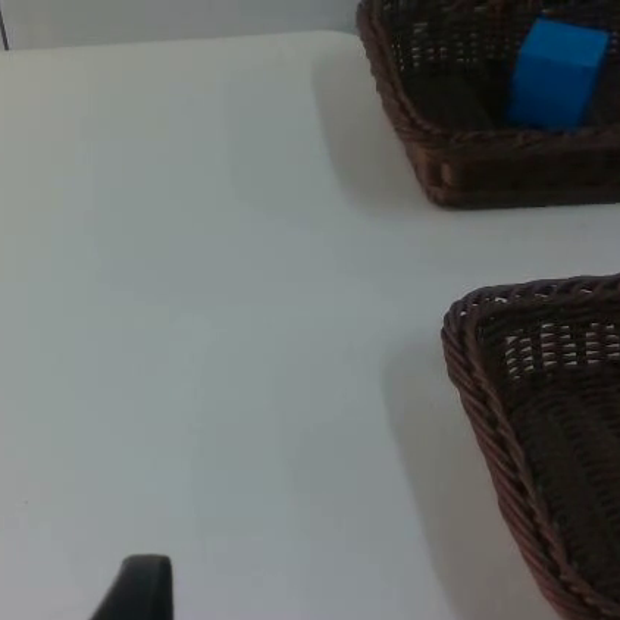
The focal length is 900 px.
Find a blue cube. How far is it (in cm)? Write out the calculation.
Location: (557, 72)
Edge pixels: (516, 64), (594, 87)
Size in the image = √((594 - 516)² + (87 - 64)²) = 81 px
True size ≈ 5.0 cm
Depth = focal length × true size / size in the image = 900 × 5.0 / 81 = 55.6 cm
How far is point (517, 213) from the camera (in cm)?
59.2
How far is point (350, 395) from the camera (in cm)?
49.8
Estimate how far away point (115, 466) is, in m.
0.471
